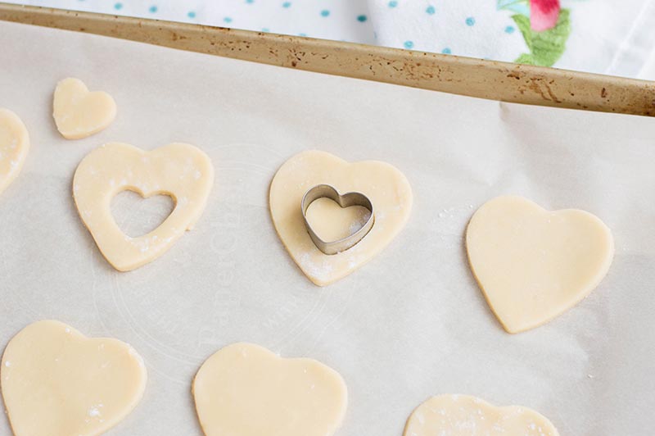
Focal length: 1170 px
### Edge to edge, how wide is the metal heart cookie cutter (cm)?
3.0 cm.

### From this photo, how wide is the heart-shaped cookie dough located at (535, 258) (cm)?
6.0 cm.

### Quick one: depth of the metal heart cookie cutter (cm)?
51.9 cm.

